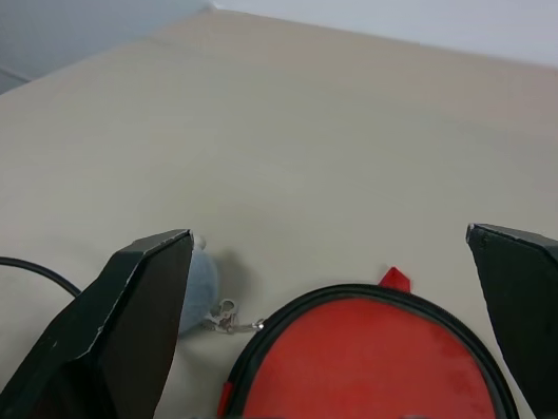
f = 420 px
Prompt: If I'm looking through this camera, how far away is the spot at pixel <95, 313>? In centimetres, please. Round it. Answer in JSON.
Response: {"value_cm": 6}

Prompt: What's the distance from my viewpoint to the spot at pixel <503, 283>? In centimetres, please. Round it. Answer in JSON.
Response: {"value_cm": 9}

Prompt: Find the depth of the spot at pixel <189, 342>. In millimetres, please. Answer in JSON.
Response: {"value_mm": 249}

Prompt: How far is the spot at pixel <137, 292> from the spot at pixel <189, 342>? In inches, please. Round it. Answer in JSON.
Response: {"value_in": 8}

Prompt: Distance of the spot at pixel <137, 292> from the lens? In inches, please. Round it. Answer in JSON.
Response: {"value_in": 3}

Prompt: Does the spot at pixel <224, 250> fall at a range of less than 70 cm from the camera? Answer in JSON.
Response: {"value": true}

